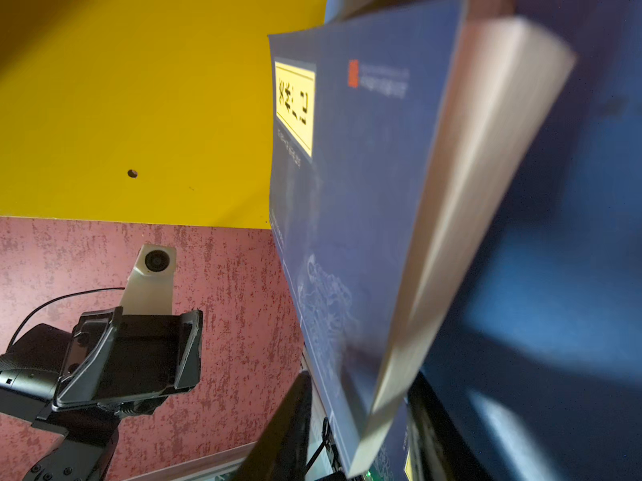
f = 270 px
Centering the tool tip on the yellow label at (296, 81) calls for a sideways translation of 2.8 cm left.
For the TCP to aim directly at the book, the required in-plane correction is 1.3 cm right and 8.7 cm up.
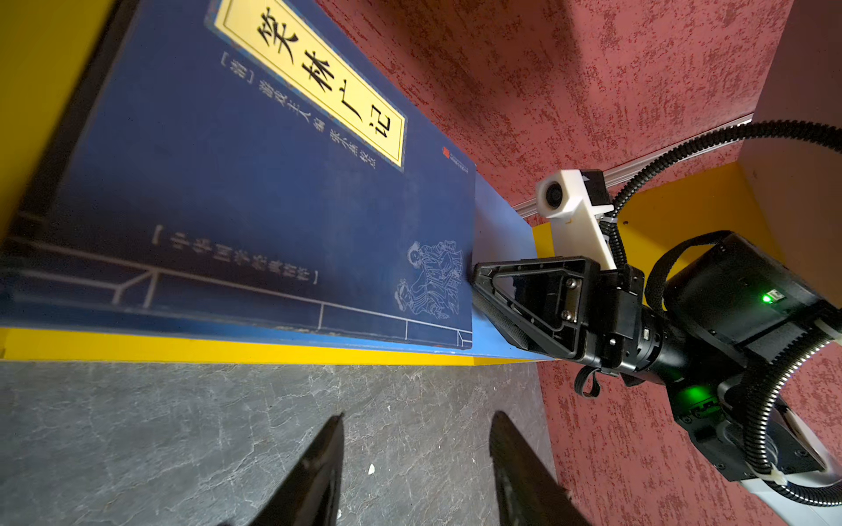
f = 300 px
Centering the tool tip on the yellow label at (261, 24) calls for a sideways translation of 6.1 cm left.
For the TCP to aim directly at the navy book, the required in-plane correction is 5.9 cm left and 6.2 cm up.
